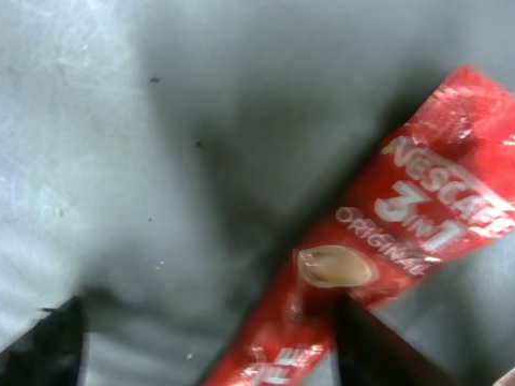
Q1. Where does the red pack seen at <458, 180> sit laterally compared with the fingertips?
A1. Right by 4.9 centimeters.

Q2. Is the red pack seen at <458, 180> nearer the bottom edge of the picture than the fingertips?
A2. No.

